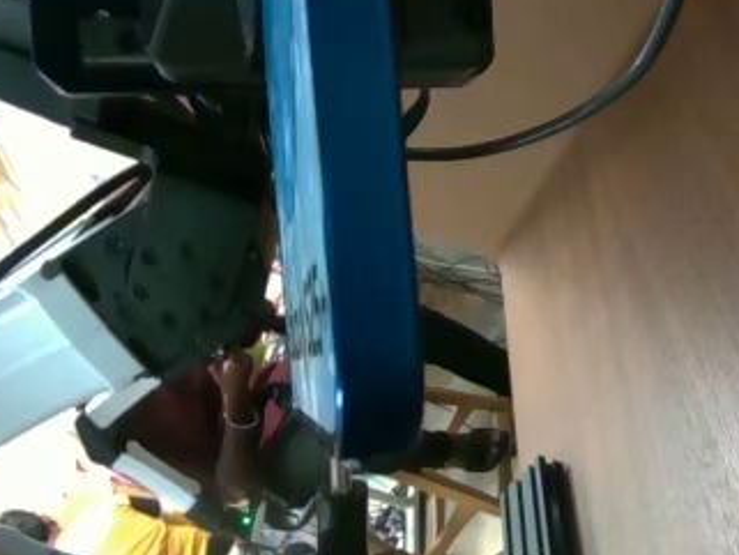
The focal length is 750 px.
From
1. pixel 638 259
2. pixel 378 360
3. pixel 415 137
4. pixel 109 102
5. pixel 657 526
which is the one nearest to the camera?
pixel 378 360

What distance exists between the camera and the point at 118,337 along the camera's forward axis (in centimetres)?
25.0

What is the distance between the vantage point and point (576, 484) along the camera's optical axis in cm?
54.0

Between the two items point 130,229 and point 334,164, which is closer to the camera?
point 334,164

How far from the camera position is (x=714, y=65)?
0.57m

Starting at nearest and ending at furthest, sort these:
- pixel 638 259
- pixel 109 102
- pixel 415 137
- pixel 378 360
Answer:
pixel 378 360
pixel 109 102
pixel 638 259
pixel 415 137

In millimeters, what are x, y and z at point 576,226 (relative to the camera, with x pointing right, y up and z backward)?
(192, 47, -700)

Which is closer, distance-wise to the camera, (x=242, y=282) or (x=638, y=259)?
(x=242, y=282)

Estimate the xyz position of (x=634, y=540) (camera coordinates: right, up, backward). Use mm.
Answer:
(163, -162, -453)

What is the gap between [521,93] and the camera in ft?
2.47

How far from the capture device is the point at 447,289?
2.48 m

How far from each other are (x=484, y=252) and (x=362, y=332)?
82.3 cm

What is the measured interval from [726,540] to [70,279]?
34.3cm

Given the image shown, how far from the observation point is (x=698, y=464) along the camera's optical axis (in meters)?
0.42

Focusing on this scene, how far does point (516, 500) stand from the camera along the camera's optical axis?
57.3 cm

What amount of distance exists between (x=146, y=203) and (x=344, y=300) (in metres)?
0.19

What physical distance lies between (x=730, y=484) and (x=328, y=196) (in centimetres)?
39.9

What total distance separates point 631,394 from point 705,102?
225 mm

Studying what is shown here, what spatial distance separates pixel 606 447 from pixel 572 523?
0.198 feet

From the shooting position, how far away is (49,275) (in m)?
0.25

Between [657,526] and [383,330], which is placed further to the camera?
[657,526]

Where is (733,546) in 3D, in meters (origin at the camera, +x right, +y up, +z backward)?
(0.186, -0.138, -0.377)

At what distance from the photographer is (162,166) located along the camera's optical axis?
0.24m
